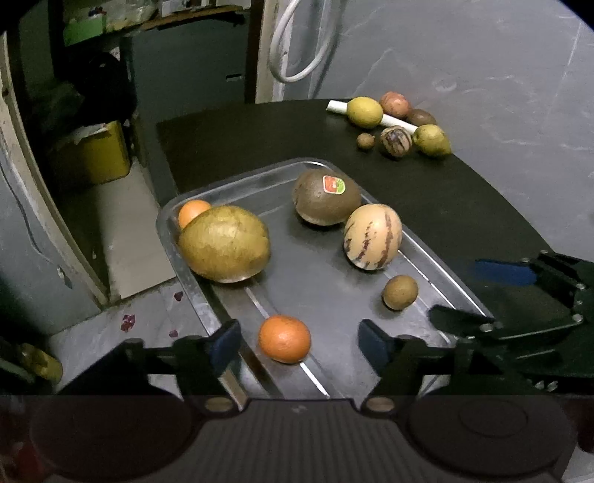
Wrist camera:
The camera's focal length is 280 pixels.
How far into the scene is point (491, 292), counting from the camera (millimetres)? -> 246 mm
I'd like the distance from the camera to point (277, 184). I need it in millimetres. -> 295 mm
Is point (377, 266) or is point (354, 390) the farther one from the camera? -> Point (377, 266)
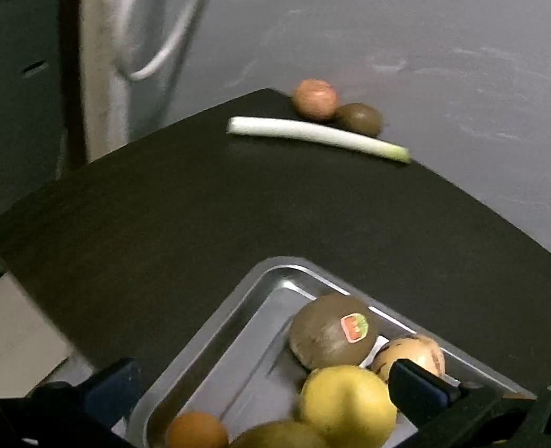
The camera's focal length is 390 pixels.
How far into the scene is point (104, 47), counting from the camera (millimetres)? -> 594 mm
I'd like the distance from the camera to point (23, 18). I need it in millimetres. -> 701 mm
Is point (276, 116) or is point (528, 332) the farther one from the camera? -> Point (276, 116)
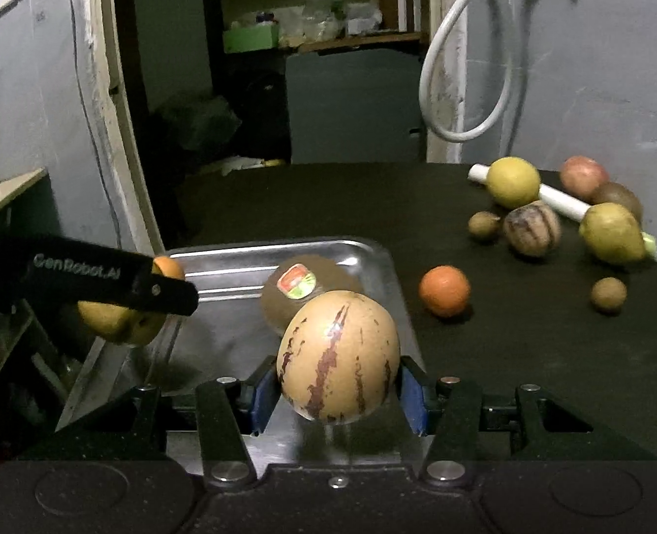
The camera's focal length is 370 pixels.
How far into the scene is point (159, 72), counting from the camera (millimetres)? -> 1466 mm
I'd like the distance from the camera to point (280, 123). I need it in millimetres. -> 1504 mm
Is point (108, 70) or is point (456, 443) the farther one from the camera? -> Point (108, 70)
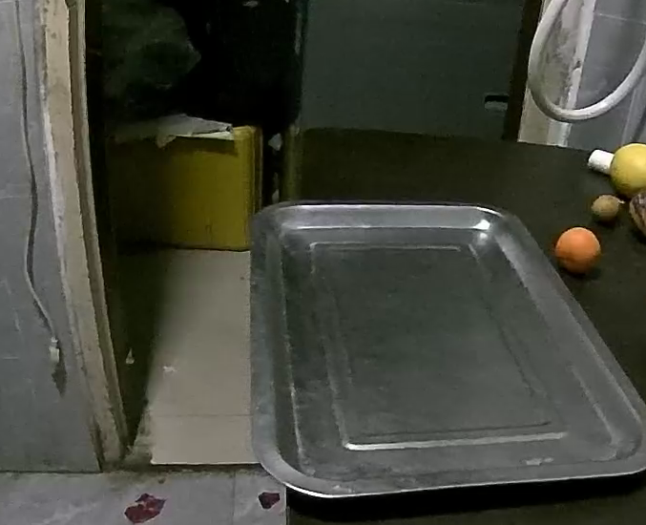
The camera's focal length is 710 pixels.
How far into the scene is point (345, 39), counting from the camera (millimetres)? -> 1322 mm
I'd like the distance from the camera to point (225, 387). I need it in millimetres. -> 1522 mm
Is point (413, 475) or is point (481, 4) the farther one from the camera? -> Point (481, 4)
